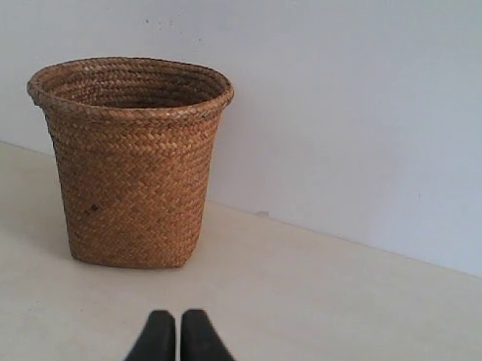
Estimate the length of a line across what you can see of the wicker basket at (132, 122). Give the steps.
Real size: about 30.9 cm
Opposite edges: (130, 58), (130, 266)
Size in the image = 266 - 58 = 208 px
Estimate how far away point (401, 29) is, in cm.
57.1
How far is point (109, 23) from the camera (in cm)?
75.6
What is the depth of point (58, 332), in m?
0.561
